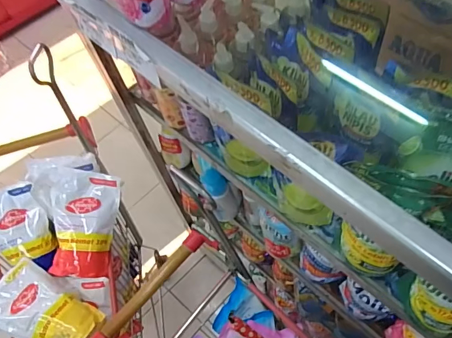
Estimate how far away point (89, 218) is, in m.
0.866
